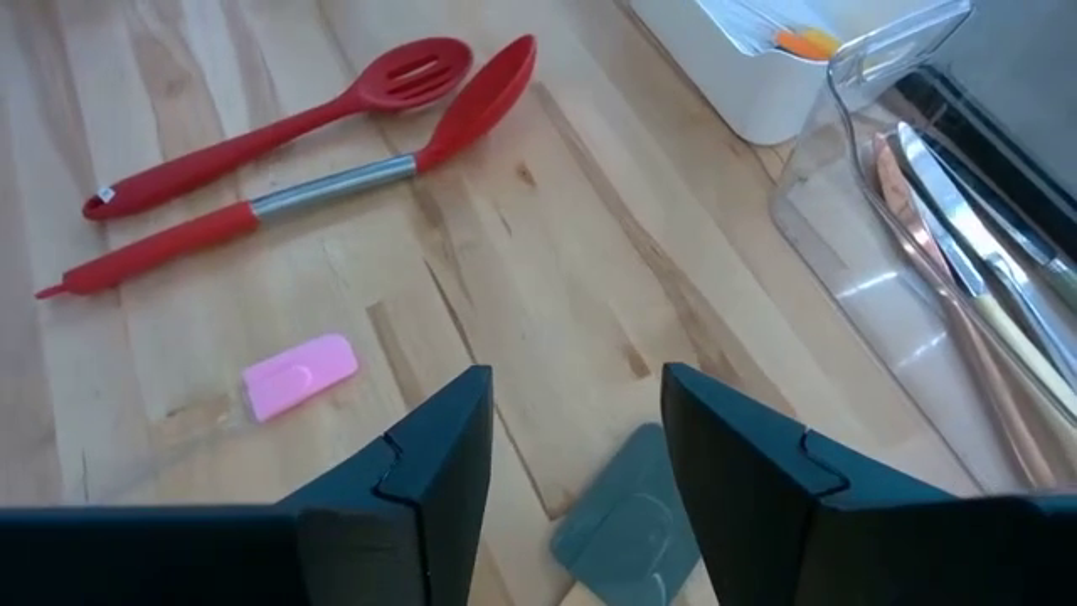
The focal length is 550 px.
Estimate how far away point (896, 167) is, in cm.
36.3
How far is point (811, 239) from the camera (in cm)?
34.5
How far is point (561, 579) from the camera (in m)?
0.27
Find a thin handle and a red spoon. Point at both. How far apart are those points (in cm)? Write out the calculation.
Thin handle: pixel (185, 174), depth ≈ 35.2 cm
Red spoon: pixel (421, 69), depth ≈ 38.7 cm
Difference in the image plane ≈ 16.7 cm
Depth difference = 38.7 - 35.2 = 3.5 cm
Total distance = √(difference in the image plane² + depth difference²) = √(16.7² + 3.5²) = 17.1 cm
